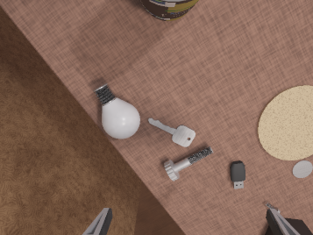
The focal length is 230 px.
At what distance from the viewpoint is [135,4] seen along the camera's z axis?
0.219 m

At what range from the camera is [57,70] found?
242mm

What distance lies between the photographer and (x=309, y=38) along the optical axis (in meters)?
0.221

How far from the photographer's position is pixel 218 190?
286 millimetres

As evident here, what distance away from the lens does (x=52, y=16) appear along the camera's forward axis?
225 mm

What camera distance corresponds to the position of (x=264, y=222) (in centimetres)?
30.1

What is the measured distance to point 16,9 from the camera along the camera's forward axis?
0.737 feet

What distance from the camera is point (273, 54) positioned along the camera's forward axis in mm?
228

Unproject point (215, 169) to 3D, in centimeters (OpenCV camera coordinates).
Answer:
(7.4, 6.4, 27.6)

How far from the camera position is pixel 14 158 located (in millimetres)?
566
